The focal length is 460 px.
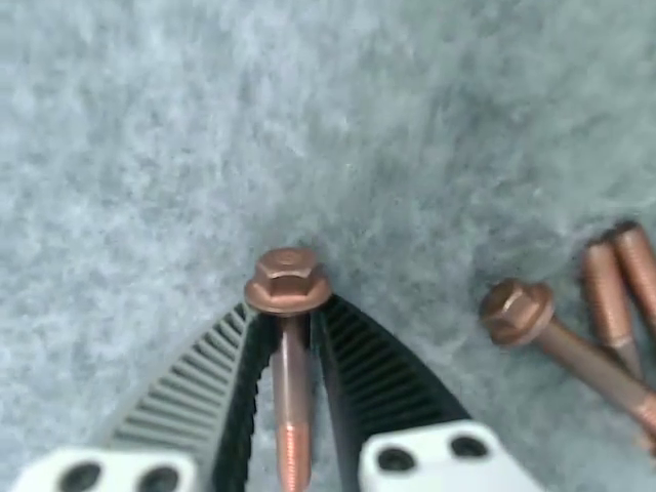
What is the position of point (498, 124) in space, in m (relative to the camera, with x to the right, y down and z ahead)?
(0.047, -0.032, 0.122)

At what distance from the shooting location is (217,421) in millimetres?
83

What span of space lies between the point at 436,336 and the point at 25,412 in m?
0.120

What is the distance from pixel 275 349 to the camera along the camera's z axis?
0.120 metres

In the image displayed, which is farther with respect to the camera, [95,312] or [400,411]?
[95,312]

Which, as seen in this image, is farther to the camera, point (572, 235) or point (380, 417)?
point (572, 235)

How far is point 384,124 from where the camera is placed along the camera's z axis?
0.392ft

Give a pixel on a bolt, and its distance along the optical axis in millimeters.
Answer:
(292, 378), 121 millimeters

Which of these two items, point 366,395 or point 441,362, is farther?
point 441,362

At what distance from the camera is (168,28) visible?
0.110 meters

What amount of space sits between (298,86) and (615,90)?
8.4 centimetres

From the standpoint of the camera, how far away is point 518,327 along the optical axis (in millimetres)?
122

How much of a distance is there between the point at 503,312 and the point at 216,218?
7.8 cm

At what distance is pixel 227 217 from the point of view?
119mm

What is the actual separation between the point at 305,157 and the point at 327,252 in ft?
0.085

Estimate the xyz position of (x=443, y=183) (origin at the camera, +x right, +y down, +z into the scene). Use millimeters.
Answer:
(33, -16, 124)

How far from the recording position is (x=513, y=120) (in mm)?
122

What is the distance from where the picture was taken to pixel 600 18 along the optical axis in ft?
0.391
